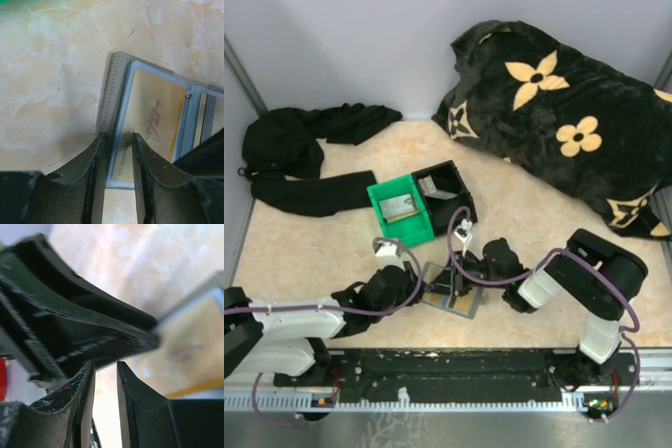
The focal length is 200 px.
1. left/right distance from the fingertips to the golden-tan credit card at pixel column 153, row 112
A) right by 3 centimeters
B) left by 3 centimeters
A)
2. What is the current distance between the fingertips and the grey strip at pixel column 207, row 116?
A) 2 centimeters
B) 19 centimeters
C) 9 centimeters
D) 5 centimeters
C)
